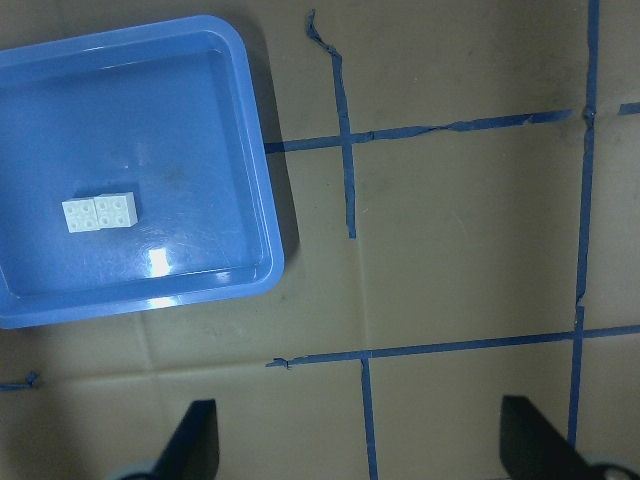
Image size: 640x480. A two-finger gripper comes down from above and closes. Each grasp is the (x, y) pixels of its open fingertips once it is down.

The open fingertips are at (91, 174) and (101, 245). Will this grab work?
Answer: Yes

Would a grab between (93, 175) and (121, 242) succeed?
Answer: Yes

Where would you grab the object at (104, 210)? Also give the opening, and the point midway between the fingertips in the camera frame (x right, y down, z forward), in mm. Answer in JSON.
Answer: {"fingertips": [[97, 183], [110, 235]], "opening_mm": 54, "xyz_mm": [-224, -31, 478]}

